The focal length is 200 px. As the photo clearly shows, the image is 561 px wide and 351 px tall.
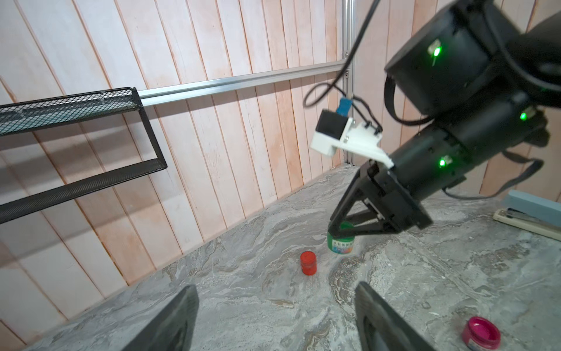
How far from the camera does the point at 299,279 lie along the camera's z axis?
40.5cm

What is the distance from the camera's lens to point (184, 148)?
0.49m

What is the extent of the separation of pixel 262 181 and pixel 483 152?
533 millimetres

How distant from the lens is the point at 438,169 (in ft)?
0.56

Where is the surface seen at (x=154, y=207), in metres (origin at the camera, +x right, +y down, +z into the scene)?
(-0.295, 0.063, 0.479)

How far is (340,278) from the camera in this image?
1.281 ft

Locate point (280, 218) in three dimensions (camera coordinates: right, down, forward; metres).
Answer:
(0.015, 0.109, 0.592)

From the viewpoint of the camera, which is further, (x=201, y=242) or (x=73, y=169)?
(x=201, y=242)

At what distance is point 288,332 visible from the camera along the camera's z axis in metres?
0.32

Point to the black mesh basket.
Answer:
(69, 109)

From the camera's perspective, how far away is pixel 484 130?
15.2cm

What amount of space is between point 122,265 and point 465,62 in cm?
64.4

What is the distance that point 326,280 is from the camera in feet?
1.28

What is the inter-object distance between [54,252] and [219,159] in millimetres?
373

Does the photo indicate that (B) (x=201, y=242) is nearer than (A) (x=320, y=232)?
No

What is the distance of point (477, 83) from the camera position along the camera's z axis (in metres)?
0.14

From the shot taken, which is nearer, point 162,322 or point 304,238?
point 162,322

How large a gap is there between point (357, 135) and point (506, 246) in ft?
1.46
